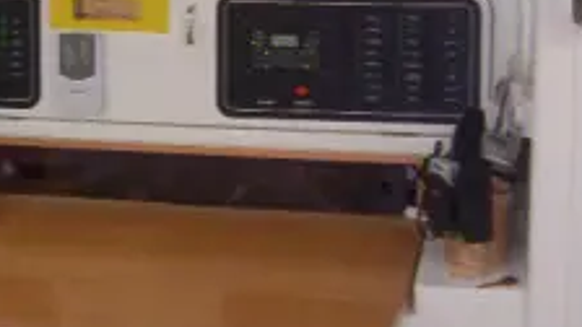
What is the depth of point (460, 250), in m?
1.961
